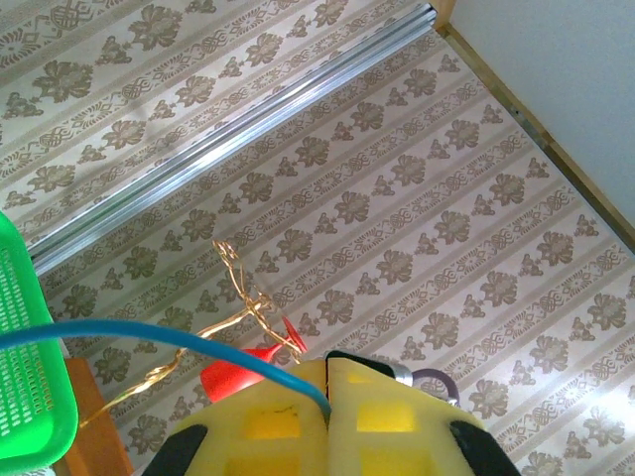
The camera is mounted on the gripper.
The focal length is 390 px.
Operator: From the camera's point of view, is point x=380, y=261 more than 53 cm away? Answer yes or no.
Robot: Yes
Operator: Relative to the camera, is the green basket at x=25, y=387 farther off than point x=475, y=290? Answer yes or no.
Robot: No
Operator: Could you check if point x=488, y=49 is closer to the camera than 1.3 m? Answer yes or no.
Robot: No
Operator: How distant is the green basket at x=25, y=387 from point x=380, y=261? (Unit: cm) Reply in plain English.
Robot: Measured in 3D, the distance from point x=380, y=261 to the green basket at x=25, y=387 is 55.7 cm.
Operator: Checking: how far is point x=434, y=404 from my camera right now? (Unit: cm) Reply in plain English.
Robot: Point x=434, y=404 sits 6.9 cm from the camera.
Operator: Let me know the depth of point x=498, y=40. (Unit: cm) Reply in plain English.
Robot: In this image, the depth of point x=498, y=40 is roughly 209.9 cm.
